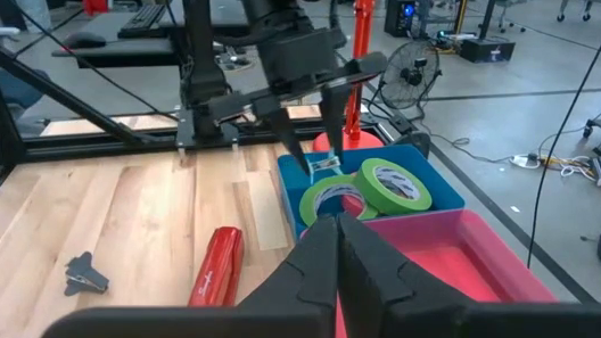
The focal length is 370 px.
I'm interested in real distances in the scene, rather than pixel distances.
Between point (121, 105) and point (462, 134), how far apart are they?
8.563ft

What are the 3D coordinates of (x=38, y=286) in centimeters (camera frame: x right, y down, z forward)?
(-33.6, 15.0, 47.0)

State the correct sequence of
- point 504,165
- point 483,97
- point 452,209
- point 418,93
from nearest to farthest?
point 452,209, point 504,165, point 418,93, point 483,97

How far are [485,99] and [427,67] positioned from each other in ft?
2.844

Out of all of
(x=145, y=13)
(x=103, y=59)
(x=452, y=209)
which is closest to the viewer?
(x=452, y=209)

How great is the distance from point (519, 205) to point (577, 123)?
4.828 feet

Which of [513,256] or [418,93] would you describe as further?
[418,93]

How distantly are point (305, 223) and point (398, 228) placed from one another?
137mm

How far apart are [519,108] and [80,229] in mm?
3474

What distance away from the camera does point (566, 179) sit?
2.261 m

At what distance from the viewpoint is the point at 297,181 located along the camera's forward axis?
640 mm

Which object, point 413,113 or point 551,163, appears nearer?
point 551,163

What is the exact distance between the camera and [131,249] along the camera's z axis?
527mm

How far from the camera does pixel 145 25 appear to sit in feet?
4.141

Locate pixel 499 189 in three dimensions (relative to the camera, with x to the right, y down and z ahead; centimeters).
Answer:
(116.6, 12.0, 214.9)

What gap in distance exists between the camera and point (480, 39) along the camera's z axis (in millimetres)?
4390

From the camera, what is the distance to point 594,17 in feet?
19.522

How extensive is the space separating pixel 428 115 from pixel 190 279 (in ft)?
9.325

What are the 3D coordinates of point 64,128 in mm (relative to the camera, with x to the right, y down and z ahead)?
(-515, -89, 802)

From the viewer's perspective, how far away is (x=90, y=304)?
1.476ft

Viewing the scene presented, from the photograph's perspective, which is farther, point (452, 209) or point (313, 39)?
point (452, 209)

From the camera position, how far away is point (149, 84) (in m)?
3.220

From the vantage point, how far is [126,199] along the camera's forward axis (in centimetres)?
62.0
